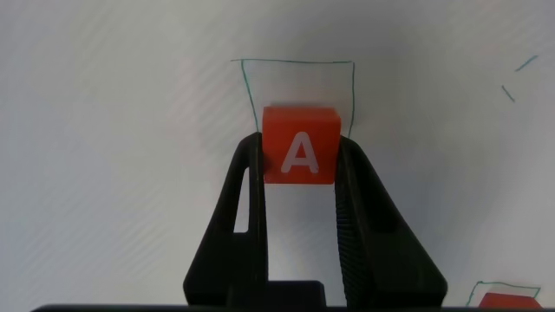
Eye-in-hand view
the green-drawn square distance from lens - 11.9 centimetres
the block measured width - 2.9 centimetres
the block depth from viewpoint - 10.5 centimetres
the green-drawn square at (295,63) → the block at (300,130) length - 3.3 centimetres
